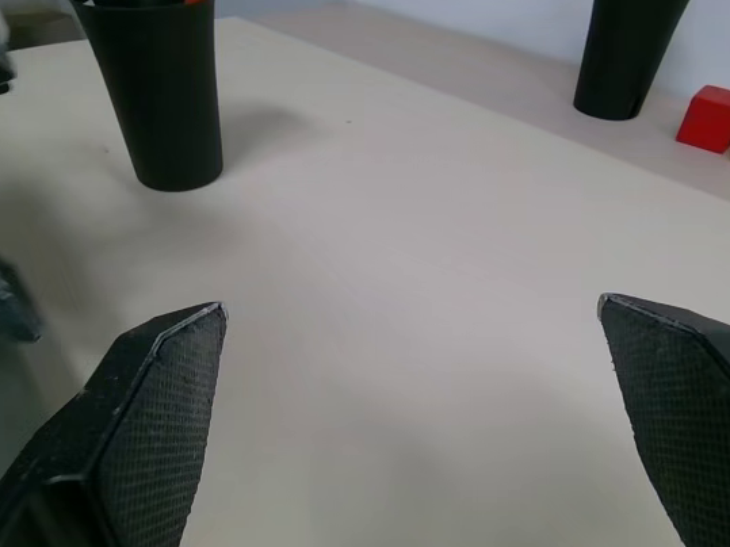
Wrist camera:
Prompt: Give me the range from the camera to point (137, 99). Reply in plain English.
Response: Depth: 33.2 centimeters.

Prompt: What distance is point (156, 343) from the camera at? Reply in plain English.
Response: About 7.3 centimeters.

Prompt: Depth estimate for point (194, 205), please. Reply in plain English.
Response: Looks like 34.9 centimeters.

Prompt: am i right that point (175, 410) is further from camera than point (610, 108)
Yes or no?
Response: No.

